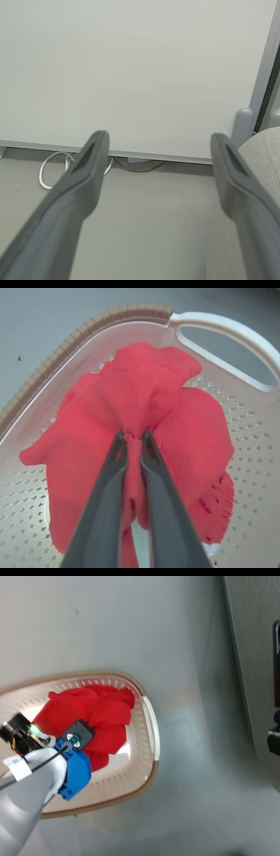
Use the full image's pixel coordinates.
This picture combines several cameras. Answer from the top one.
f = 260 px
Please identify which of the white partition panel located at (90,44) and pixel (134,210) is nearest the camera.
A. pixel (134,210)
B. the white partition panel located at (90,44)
B. the white partition panel located at (90,44)
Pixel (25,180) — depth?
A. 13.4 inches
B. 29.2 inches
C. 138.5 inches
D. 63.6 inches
B. 29.2 inches
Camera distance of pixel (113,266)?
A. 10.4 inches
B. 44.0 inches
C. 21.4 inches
C. 21.4 inches
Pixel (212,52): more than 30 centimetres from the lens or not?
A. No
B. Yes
B. Yes
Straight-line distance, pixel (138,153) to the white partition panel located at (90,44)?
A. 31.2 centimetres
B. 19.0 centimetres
A. 31.2 centimetres
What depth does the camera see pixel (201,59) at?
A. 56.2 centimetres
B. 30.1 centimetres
A. 56.2 centimetres
